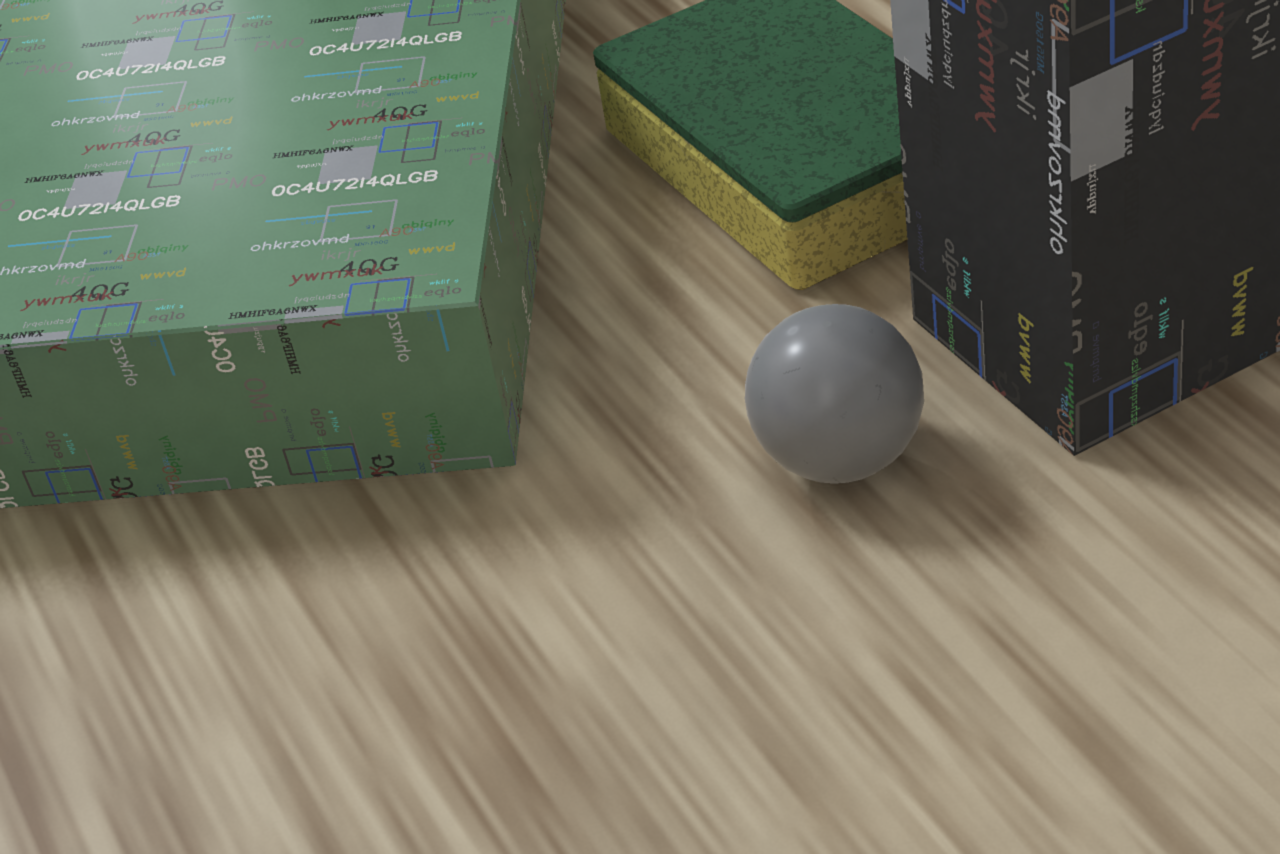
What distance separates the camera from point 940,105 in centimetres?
51.6

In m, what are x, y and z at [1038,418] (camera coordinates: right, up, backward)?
(0.097, 0.002, -0.539)

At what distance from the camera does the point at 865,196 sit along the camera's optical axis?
1.924 ft

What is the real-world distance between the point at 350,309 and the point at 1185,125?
0.198 metres

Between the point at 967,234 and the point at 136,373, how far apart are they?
0.672 feet

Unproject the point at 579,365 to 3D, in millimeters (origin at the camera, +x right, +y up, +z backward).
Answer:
(-16, 16, -584)

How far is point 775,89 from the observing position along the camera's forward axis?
61.8 cm

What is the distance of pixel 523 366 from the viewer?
581 millimetres

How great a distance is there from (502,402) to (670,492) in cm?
4.7

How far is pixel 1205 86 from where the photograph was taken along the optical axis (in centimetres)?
48.4

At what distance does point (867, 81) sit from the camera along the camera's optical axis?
61.4cm

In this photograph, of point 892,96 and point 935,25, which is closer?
point 935,25

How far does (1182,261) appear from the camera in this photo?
1.679 ft

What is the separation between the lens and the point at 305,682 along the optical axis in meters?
0.510

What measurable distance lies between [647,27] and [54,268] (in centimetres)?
19.4

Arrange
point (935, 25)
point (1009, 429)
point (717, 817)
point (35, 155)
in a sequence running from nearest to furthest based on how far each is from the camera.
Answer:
1. point (717, 817)
2. point (935, 25)
3. point (1009, 429)
4. point (35, 155)

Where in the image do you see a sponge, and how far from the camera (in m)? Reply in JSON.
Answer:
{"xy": [768, 126], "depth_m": 0.604}

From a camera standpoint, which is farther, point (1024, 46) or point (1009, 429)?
point (1009, 429)
